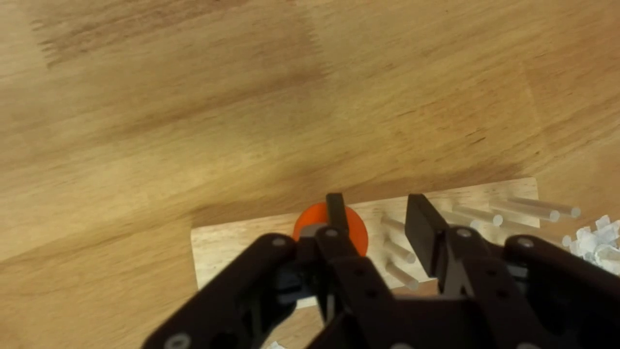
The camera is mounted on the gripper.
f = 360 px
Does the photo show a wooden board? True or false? true
